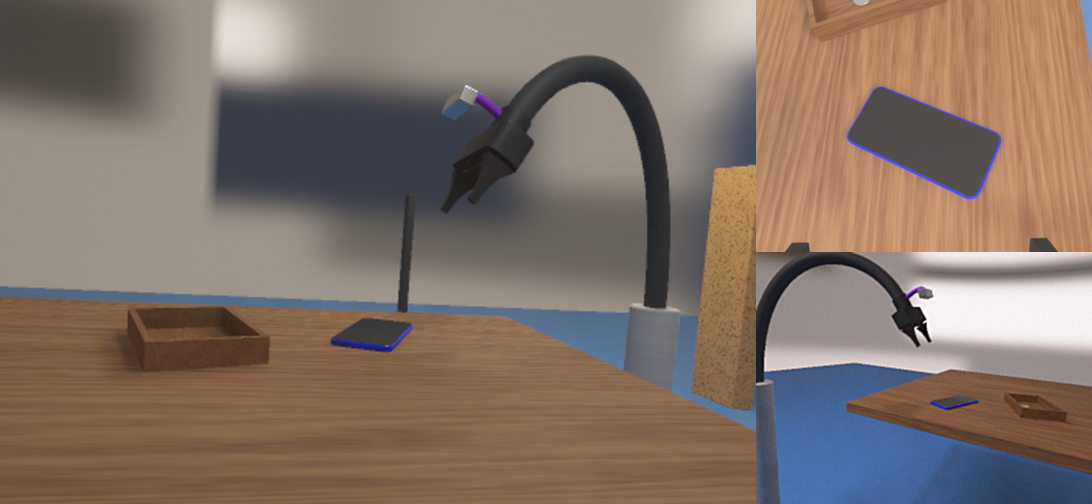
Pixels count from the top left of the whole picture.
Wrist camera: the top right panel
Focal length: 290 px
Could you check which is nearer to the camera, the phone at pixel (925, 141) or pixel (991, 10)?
The phone at pixel (925, 141).

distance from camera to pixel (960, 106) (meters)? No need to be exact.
0.34 meters.

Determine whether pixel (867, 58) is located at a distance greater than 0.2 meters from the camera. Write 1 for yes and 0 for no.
1

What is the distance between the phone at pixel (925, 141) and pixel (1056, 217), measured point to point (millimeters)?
149 millimeters.

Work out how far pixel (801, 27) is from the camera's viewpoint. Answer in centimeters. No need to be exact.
41 centimeters.

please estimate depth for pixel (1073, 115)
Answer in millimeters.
318 millimeters.

